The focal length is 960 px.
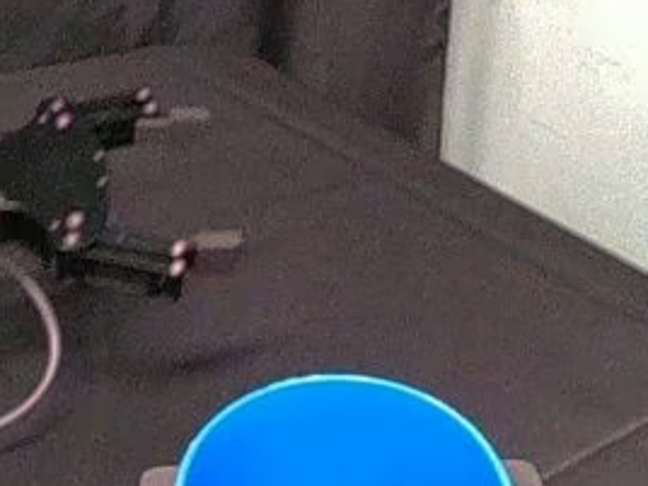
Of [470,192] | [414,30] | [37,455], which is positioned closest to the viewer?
[37,455]

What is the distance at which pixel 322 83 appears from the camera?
91.6cm

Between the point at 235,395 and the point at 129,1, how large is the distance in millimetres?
504

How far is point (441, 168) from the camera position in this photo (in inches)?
26.55

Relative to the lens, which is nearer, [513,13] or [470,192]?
[470,192]

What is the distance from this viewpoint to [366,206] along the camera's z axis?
61.7cm

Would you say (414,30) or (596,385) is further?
(414,30)

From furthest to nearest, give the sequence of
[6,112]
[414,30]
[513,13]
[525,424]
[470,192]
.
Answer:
[513,13]
[414,30]
[6,112]
[470,192]
[525,424]

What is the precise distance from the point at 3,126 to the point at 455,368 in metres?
0.417

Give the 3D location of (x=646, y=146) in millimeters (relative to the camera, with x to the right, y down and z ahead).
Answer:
(288, -86, 874)

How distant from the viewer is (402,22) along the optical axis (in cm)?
87.4

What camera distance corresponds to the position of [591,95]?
91.4 centimetres

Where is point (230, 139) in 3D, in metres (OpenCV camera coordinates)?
(-0.069, -0.076, 0.702)

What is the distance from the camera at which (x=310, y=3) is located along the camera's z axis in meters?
0.891

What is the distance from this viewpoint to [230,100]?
30.28 inches

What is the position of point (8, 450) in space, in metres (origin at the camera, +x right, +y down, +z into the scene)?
(-0.137, 0.090, 0.403)

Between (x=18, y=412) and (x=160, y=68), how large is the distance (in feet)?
1.604

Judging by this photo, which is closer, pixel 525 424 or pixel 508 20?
pixel 525 424

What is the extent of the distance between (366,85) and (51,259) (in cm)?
56.8

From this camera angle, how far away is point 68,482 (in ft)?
1.270

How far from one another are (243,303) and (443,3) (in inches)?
18.31

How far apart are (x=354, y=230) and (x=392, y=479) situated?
16.01 inches

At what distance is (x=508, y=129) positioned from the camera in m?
1.019
